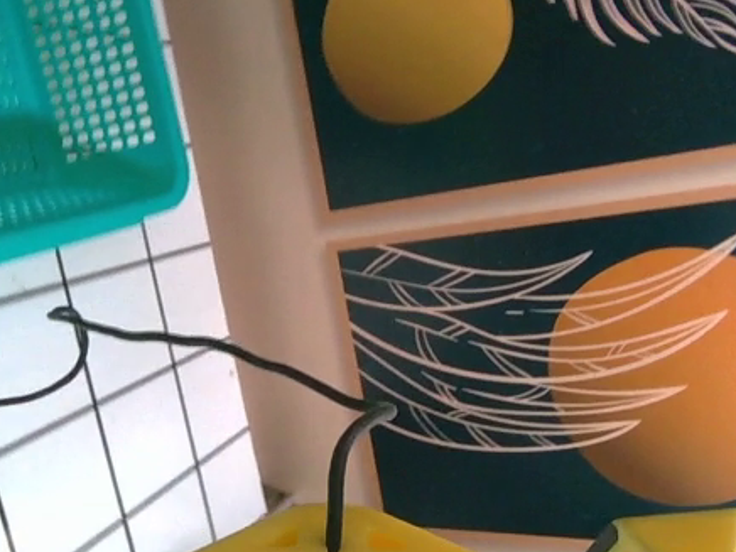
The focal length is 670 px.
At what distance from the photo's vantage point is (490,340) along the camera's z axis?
650 millimetres

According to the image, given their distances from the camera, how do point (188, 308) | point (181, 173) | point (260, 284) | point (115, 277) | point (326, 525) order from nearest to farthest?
1. point (326, 525)
2. point (181, 173)
3. point (115, 277)
4. point (188, 308)
5. point (260, 284)

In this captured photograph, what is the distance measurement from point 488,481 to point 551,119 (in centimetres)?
35.6

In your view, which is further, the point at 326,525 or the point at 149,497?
the point at 149,497

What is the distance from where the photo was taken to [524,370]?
2.106ft

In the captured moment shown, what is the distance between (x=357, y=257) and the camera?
687mm

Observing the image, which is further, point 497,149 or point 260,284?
point 260,284

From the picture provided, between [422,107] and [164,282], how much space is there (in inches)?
11.43

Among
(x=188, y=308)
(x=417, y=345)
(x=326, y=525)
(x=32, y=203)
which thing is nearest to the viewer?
(x=326, y=525)

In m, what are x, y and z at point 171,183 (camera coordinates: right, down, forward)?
(-0.142, -0.067, 0.475)

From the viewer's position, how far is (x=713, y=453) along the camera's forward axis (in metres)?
0.59

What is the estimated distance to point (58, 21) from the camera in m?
0.47

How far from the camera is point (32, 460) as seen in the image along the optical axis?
461 millimetres

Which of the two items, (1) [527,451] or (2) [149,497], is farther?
(1) [527,451]

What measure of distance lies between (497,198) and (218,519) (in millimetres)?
408

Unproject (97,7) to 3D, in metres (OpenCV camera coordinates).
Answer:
(-0.194, -0.192, 0.468)

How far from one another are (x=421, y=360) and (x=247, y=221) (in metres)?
0.24

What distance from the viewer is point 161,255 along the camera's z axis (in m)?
0.61

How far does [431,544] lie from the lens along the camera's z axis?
0.08 meters

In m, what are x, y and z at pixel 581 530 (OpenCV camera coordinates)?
(0.205, 0.246, 0.650)

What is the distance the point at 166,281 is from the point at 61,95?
191mm

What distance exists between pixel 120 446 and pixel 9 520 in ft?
0.37

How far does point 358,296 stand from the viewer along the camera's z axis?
69.4 centimetres
